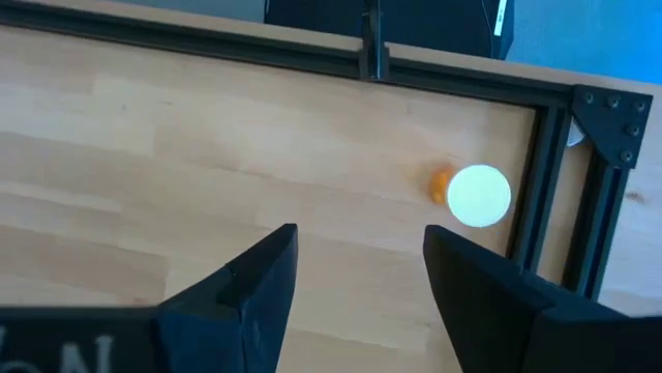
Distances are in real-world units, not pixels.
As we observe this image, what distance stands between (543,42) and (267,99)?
24.1 centimetres

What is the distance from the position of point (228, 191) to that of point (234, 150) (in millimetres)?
37

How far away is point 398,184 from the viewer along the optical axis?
0.983ft

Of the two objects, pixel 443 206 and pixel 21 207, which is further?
pixel 21 207

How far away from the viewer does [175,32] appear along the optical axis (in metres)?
0.294

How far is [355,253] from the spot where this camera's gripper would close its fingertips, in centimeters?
19.9

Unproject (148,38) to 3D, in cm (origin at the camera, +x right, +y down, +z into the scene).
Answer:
(-16.2, -13.1, 29.8)

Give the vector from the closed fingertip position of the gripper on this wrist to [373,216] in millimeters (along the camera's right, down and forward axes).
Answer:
(30, 9, 192)

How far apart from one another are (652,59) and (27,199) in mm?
573

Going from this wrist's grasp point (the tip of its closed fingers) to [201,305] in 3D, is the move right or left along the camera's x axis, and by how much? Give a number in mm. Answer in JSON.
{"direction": "left", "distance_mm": 33}

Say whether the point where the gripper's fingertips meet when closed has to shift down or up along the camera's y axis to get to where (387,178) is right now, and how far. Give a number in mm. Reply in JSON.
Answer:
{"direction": "up", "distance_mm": 24}

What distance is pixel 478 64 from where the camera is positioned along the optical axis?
28.4 centimetres

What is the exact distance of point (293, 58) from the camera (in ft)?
0.948

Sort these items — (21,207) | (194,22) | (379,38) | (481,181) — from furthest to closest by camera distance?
(21,207)
(194,22)
(379,38)
(481,181)

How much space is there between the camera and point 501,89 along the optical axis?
28.3cm

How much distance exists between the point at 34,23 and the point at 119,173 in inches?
6.01

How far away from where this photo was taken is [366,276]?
0.302m

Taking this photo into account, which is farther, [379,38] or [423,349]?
[423,349]

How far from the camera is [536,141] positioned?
0.287 meters

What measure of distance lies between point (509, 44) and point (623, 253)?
0.204m

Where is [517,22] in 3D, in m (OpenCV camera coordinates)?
(0.159, -0.137, 0.280)

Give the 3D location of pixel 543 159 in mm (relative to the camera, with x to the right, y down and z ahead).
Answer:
(180, -22, 279)

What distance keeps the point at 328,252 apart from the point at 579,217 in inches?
8.84

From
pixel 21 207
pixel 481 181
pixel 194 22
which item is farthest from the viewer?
pixel 21 207

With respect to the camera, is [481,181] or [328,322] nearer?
[481,181]

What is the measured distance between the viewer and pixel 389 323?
301 mm

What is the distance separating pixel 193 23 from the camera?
0.294 meters
